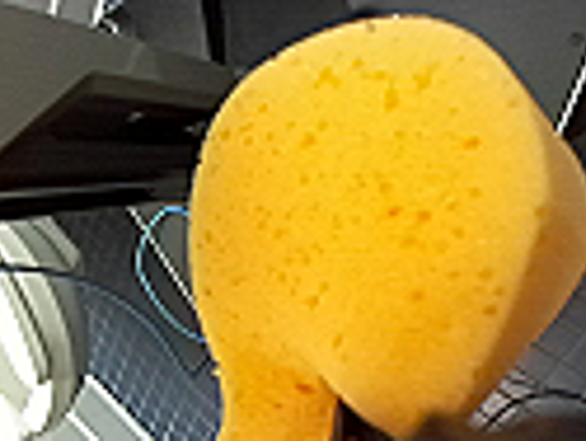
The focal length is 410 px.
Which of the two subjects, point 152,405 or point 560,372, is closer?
point 560,372

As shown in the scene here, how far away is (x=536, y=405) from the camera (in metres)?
0.656

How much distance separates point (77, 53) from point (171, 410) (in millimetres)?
1095

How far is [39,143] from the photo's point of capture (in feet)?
0.601

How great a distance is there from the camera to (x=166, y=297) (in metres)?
1.026

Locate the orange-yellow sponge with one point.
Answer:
(396, 222)

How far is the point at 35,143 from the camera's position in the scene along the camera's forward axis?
0.594ft

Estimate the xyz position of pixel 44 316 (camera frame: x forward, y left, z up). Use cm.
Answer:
(60.5, 36.1, -14.0)

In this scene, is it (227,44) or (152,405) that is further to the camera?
(152,405)

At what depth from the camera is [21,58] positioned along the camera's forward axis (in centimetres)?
17.0

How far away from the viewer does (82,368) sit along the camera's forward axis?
2.132 ft

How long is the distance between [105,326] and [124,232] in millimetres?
300

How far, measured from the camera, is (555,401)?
0.641 meters

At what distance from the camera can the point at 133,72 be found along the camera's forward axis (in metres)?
0.218

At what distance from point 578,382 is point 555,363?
0.138 feet

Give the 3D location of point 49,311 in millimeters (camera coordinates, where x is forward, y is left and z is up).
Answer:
(611, 358, -134)

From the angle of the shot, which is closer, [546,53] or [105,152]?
[105,152]
